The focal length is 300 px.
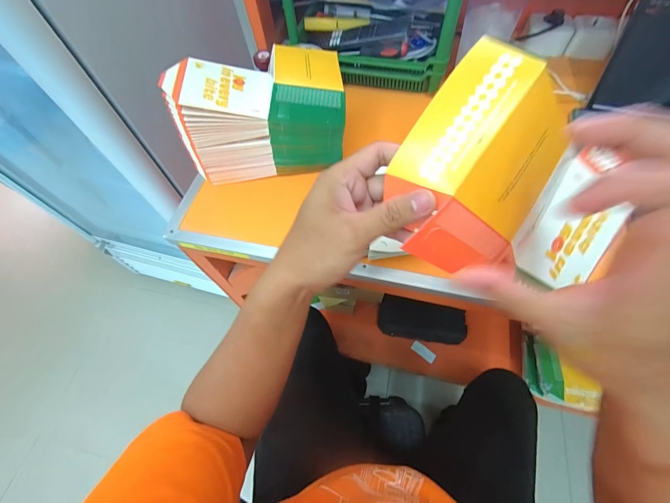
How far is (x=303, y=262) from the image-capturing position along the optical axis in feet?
0.693

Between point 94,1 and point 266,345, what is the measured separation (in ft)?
1.879

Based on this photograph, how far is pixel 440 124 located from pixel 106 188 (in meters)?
1.231

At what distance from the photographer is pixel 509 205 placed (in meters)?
0.221

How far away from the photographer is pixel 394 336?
3.209 feet

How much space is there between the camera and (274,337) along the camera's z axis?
10.39 inches

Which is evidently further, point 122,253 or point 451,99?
point 122,253

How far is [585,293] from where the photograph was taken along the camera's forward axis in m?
0.148

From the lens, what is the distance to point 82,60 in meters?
0.446

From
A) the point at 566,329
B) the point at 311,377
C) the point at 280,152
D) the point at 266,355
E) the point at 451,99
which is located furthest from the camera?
the point at 311,377

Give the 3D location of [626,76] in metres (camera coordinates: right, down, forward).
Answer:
(0.489, -0.293, 0.500)

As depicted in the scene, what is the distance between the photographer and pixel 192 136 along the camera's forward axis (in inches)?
16.52

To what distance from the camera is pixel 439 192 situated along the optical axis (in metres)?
0.197

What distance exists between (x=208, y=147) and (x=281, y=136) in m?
0.110

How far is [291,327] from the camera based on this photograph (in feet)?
0.873

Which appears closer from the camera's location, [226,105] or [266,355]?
[266,355]

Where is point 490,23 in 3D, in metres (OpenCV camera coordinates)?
(0.239, -0.351, 0.461)

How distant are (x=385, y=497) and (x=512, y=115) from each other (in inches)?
15.15

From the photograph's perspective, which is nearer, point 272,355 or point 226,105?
point 272,355

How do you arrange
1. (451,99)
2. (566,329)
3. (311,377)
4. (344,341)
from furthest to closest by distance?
(344,341), (311,377), (451,99), (566,329)

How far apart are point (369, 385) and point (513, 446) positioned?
604 mm

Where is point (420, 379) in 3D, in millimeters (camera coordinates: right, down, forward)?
(310, 463, 1088)

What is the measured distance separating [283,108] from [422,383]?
1027 millimetres
